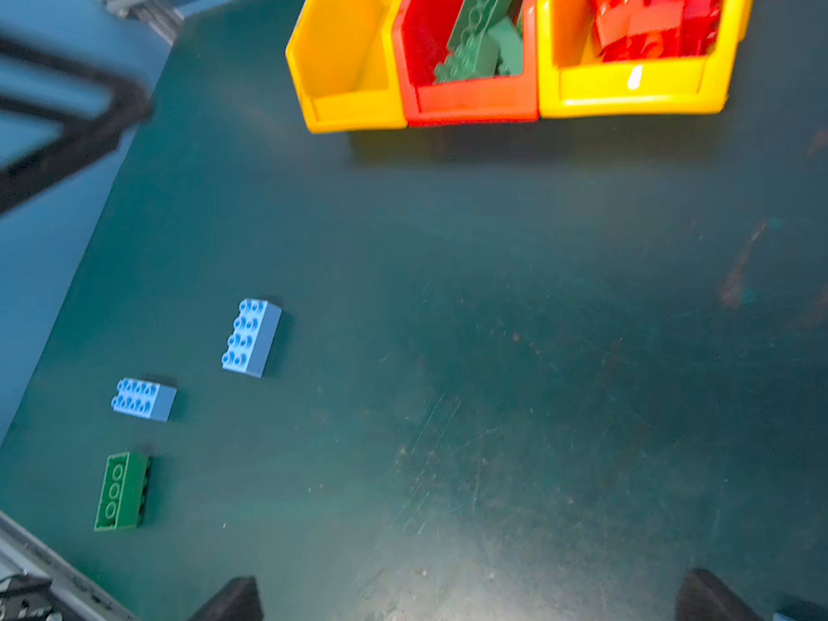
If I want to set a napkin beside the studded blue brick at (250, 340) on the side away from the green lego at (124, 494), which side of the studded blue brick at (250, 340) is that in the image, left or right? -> right
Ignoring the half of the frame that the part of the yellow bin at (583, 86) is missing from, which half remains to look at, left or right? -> right
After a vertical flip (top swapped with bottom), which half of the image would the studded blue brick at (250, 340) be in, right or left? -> left
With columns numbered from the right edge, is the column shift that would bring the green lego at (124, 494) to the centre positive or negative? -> negative
